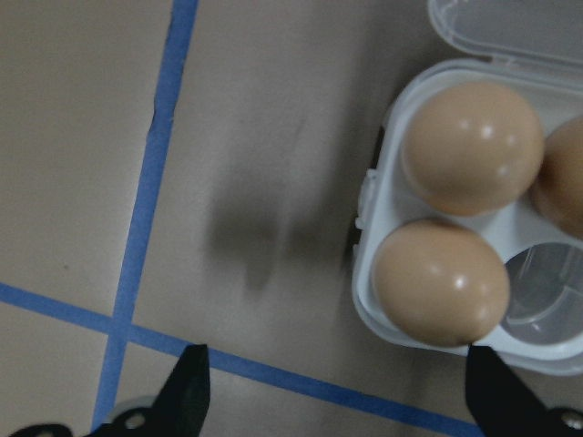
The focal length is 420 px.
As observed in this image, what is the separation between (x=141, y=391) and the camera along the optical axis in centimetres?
22.0

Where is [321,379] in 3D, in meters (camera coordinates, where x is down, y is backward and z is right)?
(0.080, -0.209, 0.013)

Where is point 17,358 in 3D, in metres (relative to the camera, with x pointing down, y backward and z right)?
(0.074, -0.222, -0.147)

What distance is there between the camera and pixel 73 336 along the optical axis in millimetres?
216

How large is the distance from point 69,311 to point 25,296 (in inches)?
0.93

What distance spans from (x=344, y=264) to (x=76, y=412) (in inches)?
6.56

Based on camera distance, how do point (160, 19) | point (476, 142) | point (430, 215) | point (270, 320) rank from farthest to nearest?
point (270, 320) > point (160, 19) > point (430, 215) > point (476, 142)

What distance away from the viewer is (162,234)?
200mm

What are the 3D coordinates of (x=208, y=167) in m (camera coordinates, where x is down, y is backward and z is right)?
(-0.024, -0.192, -0.040)

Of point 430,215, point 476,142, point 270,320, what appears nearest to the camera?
point 476,142

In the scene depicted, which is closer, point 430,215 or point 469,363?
point 469,363

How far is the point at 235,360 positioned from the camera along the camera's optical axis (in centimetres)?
21.1

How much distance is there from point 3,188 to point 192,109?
4.01 inches

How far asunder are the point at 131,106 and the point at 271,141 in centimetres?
6.5

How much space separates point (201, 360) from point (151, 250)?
8.5 cm

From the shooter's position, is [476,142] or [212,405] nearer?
[476,142]

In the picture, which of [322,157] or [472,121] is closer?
[472,121]

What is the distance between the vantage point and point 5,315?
0.22 m

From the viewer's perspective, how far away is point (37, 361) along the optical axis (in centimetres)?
22.1

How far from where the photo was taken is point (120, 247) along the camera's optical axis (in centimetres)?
20.3

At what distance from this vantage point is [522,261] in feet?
0.59

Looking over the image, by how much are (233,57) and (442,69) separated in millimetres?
86

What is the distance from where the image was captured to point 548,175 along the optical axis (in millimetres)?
137
